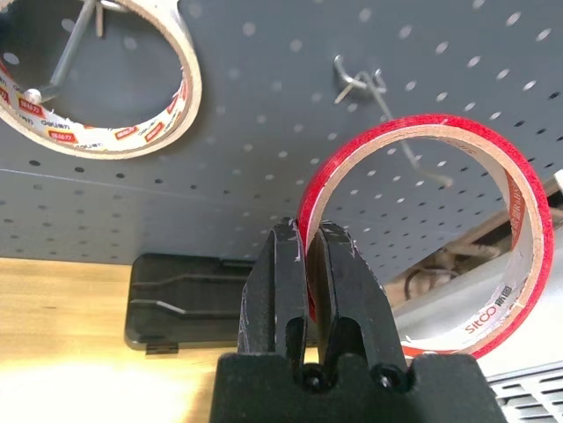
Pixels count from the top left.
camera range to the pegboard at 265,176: 251 millimetres.
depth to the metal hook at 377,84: 197 millimetres.
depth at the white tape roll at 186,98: 168 millimetres.
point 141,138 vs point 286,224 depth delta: 73 millimetres.
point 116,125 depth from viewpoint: 189 millimetres.
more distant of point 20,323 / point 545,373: Point 545,373.
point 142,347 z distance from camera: 297 millimetres.
